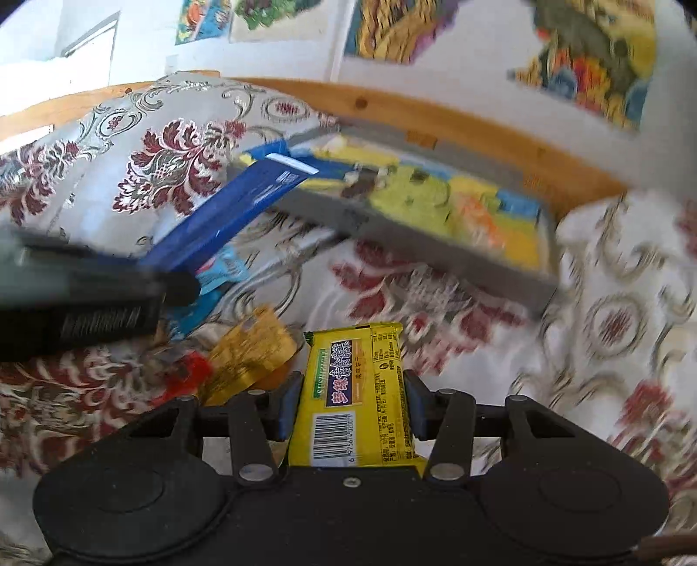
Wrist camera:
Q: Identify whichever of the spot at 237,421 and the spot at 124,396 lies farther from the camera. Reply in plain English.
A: It would be the spot at 124,396.
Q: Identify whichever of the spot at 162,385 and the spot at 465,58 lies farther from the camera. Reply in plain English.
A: It would be the spot at 465,58.
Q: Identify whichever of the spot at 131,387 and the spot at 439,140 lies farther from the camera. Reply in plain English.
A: It would be the spot at 439,140.
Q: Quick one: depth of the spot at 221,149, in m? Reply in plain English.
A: 0.352 metres from the camera.
